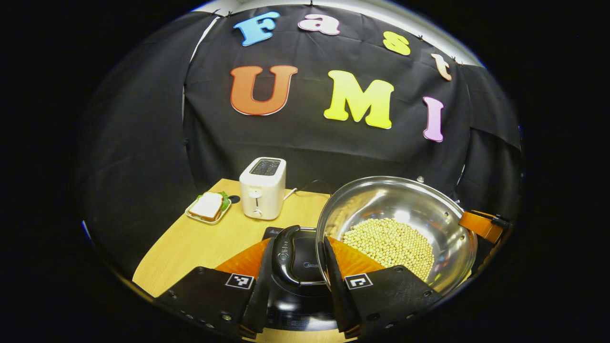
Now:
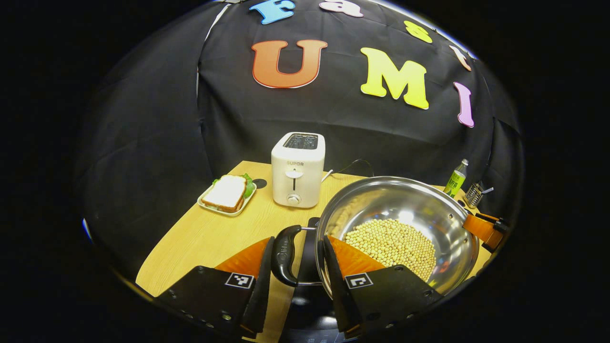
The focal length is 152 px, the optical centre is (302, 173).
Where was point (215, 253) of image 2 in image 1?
[200, 257]
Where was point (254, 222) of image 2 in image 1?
[232, 229]
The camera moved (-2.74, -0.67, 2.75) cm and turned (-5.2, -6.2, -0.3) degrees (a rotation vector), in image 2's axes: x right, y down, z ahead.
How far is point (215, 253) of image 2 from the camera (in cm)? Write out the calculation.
Match in image 1: (200, 257)
Lens distortion: too large to triangulate
Estimated depth ~ 26.9 cm
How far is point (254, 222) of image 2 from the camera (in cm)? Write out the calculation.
Match in image 1: (232, 229)
Lens distortion: too large to triangulate
Estimated depth ~ 38.4 cm
